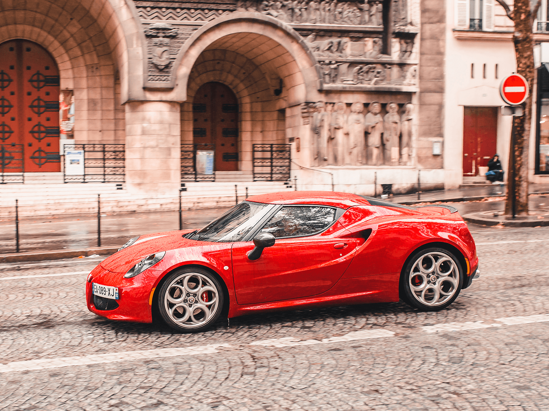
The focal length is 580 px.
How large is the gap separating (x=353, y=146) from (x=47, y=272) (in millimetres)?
14531

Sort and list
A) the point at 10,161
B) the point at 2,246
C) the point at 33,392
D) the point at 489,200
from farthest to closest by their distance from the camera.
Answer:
1. the point at 10,161
2. the point at 489,200
3. the point at 2,246
4. the point at 33,392

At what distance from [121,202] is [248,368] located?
15.5 metres

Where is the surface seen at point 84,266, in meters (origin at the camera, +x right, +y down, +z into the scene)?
(-3.12, 1.01, 9.60)

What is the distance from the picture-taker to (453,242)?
19.6ft

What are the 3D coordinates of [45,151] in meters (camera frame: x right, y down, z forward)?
(-9.15, -2.17, 23.42)

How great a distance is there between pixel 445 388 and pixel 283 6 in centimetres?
1886

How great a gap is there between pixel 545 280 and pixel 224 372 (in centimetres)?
484

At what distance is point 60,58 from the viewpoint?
23022 millimetres

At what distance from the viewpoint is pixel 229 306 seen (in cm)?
544

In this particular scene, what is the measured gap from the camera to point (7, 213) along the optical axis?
17.8 m

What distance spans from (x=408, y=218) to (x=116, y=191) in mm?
15201

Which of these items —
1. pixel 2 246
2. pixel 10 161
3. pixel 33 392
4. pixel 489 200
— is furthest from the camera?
pixel 10 161

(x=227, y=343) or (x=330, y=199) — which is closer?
(x=227, y=343)

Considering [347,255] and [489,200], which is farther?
[489,200]

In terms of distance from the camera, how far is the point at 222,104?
25.2 m

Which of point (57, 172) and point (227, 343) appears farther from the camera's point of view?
point (57, 172)

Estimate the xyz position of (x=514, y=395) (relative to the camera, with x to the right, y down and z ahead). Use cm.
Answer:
(157, 125, 381)

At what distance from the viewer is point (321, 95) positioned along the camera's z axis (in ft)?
69.8

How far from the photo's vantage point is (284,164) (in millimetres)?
22685

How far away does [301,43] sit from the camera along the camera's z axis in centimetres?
2094

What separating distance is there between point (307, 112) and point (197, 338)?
1696 centimetres

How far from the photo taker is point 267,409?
367 centimetres
